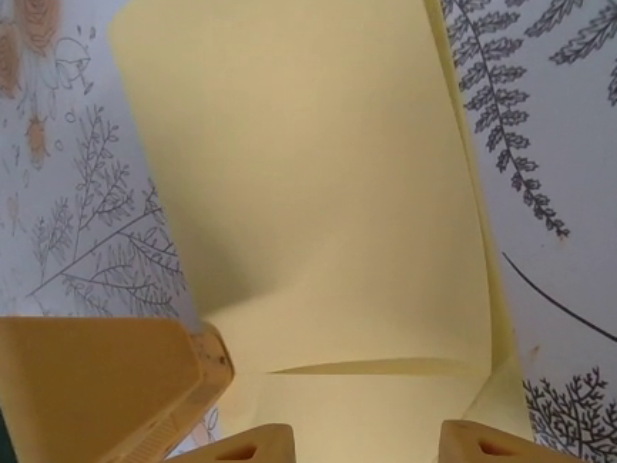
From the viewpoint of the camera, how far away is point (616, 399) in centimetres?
8.4

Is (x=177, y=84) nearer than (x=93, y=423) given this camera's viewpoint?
No

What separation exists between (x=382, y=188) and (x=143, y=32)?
0.094m

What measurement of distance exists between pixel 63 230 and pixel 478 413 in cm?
18.1

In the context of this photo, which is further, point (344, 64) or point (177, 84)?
point (177, 84)

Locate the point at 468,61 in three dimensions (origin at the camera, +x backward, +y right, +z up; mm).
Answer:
(-94, 27, 29)

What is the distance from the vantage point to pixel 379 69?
10.8cm

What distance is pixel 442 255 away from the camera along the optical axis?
4.08 inches

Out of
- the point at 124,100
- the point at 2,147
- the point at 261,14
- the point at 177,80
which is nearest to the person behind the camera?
the point at 261,14

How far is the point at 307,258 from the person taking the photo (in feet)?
0.428

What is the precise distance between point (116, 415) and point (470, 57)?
3.61 inches

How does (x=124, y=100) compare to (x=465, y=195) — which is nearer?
(x=465, y=195)

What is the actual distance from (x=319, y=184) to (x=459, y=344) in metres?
0.046

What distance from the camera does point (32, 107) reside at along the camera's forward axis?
0.754 feet

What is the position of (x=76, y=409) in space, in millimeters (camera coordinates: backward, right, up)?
(-104, -41, -32)

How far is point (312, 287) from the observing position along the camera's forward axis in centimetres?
13.1

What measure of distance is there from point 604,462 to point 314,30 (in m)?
0.098

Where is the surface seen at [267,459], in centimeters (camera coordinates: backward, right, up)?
(-7.7, -0.6, -3.1)

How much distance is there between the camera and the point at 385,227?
113mm

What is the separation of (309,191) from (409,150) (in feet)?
0.095

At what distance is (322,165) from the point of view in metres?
0.122

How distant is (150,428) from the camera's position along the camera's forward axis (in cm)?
11.4

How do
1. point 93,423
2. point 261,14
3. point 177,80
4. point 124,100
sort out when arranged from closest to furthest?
point 93,423
point 261,14
point 177,80
point 124,100
